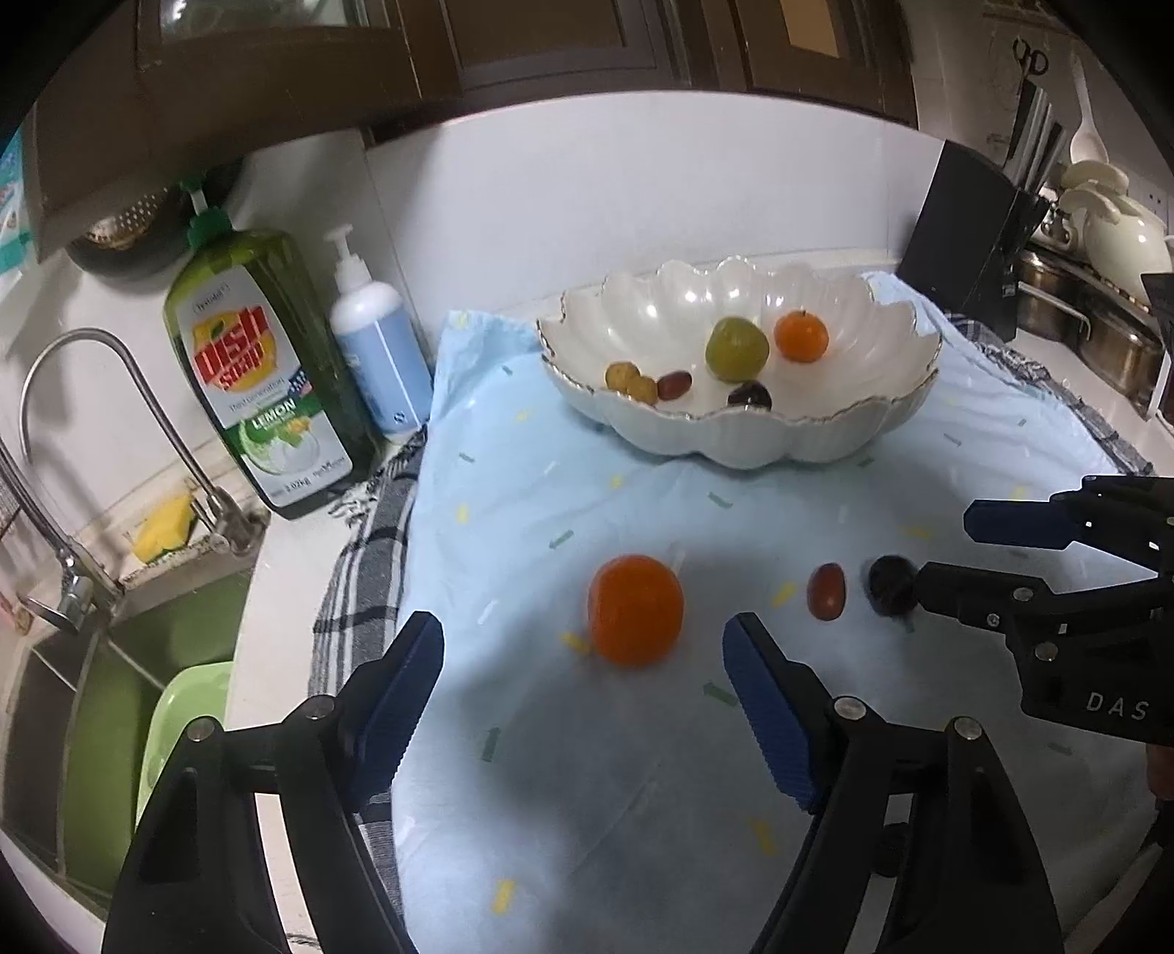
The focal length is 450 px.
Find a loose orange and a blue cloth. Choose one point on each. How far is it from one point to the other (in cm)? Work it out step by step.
Loose orange: at (635, 618), depth ~ 16.5 cm
Blue cloth: at (734, 771), depth ~ 14.0 cm
Gap in the image plane ~ 6.8 cm
Depth gap = 16.5 - 14.0 = 2.5 cm
Distance = sqrt(gap in the image plane**2 + depth gap**2) = sqrt(6.8**2 + 2.5**2) = 7.2 cm
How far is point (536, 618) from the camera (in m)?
0.206
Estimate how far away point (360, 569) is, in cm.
24.5
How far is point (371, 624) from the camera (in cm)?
21.9
